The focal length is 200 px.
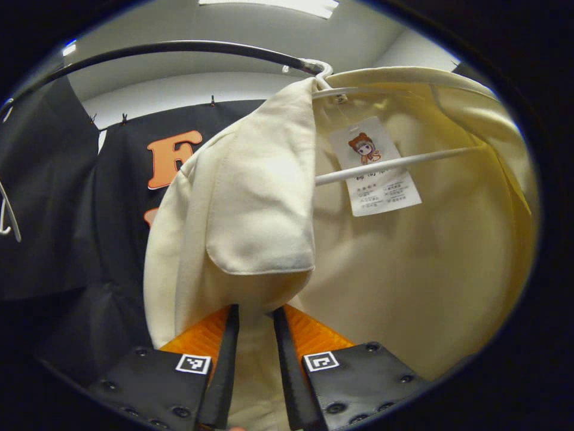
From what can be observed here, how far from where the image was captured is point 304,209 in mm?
107

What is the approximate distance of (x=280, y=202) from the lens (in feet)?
0.36

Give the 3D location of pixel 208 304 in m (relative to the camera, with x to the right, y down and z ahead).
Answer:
(-0.052, 0.072, 0.112)

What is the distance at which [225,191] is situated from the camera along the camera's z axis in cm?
11.3

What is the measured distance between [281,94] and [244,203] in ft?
0.40

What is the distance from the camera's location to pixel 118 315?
0.38m

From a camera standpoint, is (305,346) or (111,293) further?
(111,293)

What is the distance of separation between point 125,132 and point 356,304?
1227 millimetres

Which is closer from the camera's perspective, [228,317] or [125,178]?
[228,317]

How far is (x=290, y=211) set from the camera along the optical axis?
4.20 inches

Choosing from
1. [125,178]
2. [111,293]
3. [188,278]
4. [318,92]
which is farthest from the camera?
[125,178]

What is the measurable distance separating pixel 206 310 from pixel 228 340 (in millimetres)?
37

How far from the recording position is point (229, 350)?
75 mm

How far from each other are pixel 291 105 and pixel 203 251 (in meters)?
0.14

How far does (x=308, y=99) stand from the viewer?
5.49 inches

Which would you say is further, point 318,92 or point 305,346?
point 318,92

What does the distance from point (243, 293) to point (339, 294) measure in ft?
0.33

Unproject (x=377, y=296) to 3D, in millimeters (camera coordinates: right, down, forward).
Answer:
(99, 94, 169)

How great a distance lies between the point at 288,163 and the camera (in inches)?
4.67

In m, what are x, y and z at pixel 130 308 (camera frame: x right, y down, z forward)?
(-0.545, 0.391, 0.434)

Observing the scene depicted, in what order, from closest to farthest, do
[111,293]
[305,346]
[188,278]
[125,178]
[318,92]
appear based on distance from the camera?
[305,346] < [188,278] < [318,92] < [111,293] < [125,178]

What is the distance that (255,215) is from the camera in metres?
0.11
